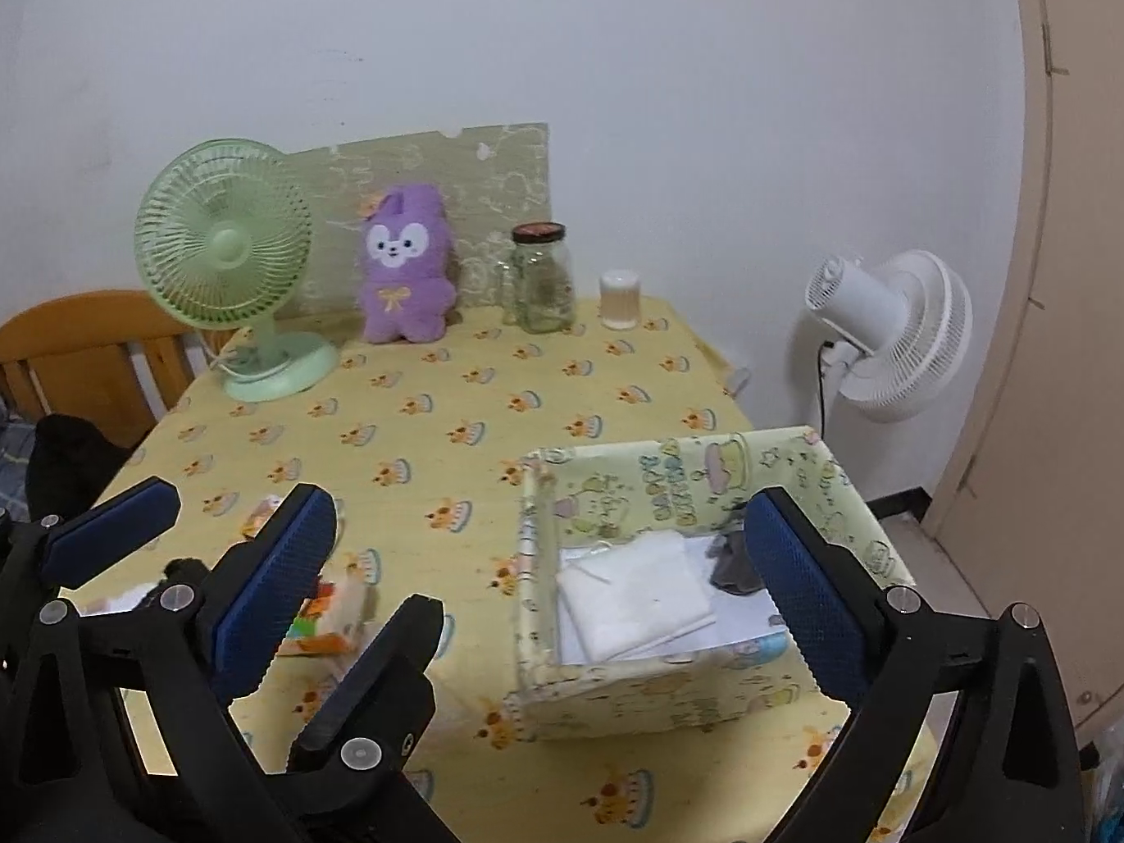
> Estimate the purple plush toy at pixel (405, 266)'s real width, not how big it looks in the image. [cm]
12.3cm
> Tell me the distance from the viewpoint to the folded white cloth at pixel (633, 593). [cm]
27.6cm
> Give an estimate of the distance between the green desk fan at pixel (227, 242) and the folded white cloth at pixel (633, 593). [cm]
49.1cm
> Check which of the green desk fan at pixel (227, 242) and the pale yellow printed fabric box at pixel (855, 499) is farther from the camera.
the green desk fan
